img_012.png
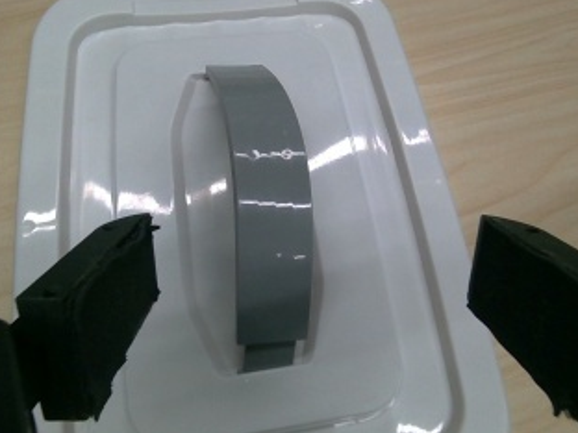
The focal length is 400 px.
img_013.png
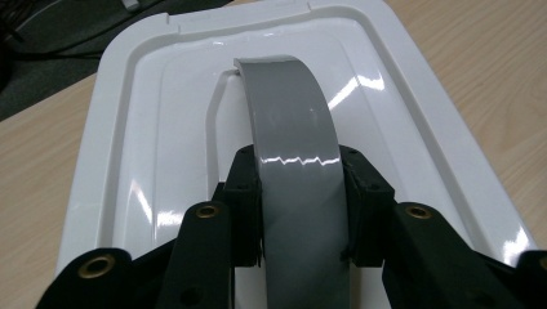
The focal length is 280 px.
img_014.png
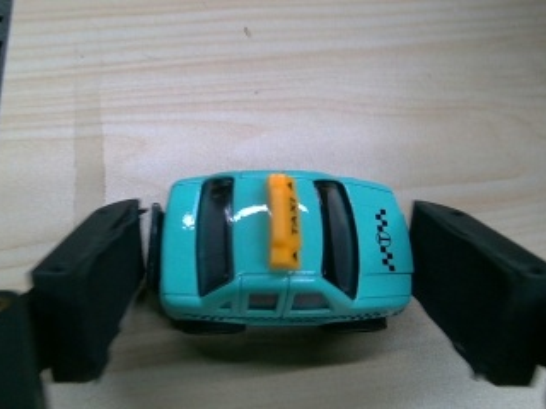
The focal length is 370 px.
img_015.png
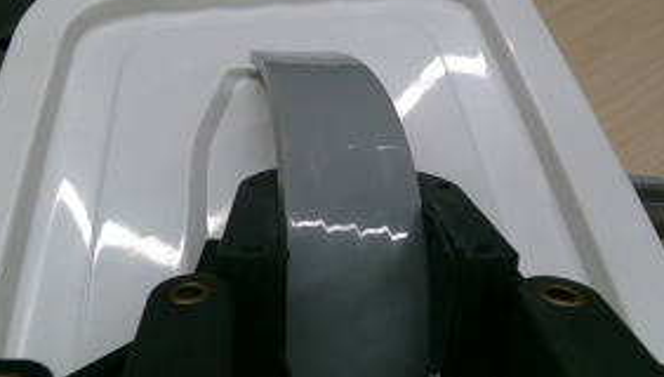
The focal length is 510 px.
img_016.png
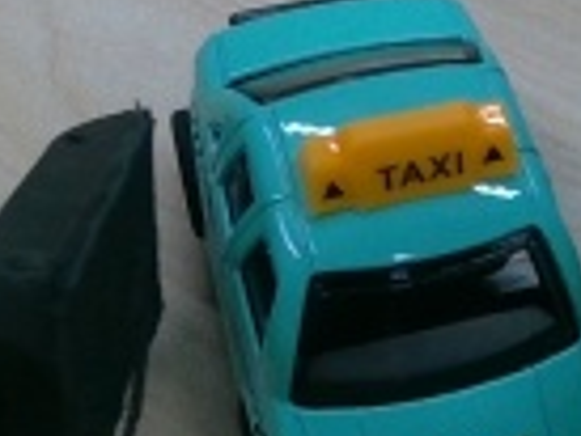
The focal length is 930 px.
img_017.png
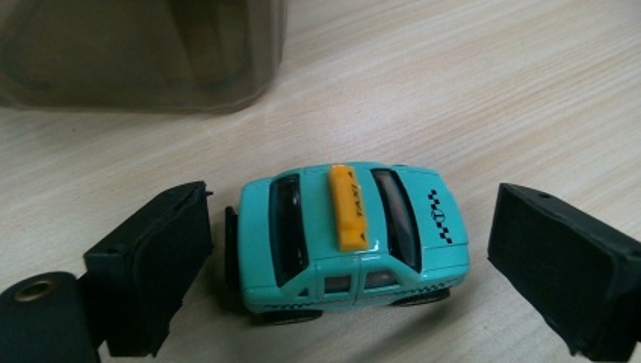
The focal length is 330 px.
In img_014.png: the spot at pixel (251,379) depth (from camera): 3.8 inches.
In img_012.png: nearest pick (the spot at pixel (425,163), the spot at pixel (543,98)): The spot at pixel (425,163).
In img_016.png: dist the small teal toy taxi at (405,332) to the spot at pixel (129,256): 1.1 inches.
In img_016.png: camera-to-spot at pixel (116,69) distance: 5.2 inches.
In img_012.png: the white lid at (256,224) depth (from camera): 4.8 inches.
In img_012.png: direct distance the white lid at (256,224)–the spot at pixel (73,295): 2.5 inches.
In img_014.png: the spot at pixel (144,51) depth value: 5.3 inches.
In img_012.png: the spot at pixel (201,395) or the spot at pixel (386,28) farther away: The spot at pixel (386,28).
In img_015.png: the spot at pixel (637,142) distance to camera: 16.8 inches.
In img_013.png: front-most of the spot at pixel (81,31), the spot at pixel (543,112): The spot at pixel (543,112).
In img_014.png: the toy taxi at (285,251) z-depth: 2.9 inches.
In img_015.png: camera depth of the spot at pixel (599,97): 17.9 inches.
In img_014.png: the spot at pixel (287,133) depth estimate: 5.0 inches.
